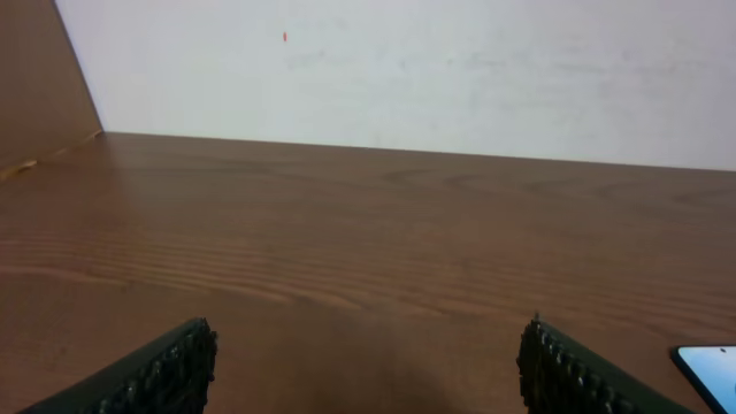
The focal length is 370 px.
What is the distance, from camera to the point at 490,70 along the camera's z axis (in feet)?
1.757

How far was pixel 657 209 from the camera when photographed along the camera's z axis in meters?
0.473

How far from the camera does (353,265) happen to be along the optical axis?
36.8cm

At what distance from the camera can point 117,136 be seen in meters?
0.642

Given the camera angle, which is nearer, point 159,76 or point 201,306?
point 201,306

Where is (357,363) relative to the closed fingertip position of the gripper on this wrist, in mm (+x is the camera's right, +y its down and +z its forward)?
(-9, 82, 180)

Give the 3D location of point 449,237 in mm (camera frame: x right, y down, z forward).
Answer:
(86, 33, 412)

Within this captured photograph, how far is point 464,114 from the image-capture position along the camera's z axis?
1.876 ft

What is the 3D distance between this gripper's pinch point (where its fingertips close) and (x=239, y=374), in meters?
0.212

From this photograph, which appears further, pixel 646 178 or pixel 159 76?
pixel 159 76

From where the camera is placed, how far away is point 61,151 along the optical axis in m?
0.584

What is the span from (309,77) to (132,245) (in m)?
0.334

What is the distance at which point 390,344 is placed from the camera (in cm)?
29.0

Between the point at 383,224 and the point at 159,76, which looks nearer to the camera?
the point at 383,224

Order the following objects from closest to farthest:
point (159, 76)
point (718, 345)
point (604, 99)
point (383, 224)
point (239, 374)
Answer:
point (239, 374)
point (718, 345)
point (383, 224)
point (604, 99)
point (159, 76)

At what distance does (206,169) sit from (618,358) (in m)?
0.528

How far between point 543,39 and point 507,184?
203mm

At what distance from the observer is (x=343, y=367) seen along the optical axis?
27.2cm

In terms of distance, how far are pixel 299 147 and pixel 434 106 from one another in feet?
0.737

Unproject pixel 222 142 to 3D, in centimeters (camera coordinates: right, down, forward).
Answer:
(-25.1, -11.1, 63.1)

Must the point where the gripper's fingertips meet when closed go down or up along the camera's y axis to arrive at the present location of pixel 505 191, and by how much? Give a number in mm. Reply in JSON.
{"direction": "up", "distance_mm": 55}

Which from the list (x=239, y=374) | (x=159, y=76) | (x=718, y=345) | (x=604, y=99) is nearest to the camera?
(x=239, y=374)

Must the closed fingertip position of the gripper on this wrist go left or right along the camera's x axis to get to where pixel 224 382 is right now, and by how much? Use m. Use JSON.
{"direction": "left", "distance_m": 0.101}

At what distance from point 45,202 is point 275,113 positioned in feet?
1.056

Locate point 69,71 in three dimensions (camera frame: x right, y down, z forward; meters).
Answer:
(-0.479, -0.215, 0.587)

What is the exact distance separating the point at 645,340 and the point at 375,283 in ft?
0.740

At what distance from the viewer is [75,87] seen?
0.598 m
